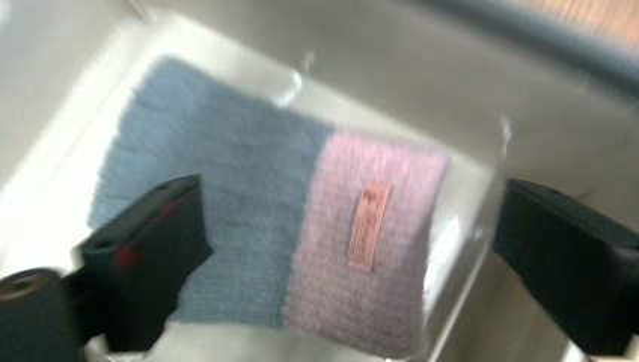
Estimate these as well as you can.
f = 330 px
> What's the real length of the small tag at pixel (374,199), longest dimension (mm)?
around 33 millimetres
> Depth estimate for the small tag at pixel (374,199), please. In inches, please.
Estimated at 4.9 inches.
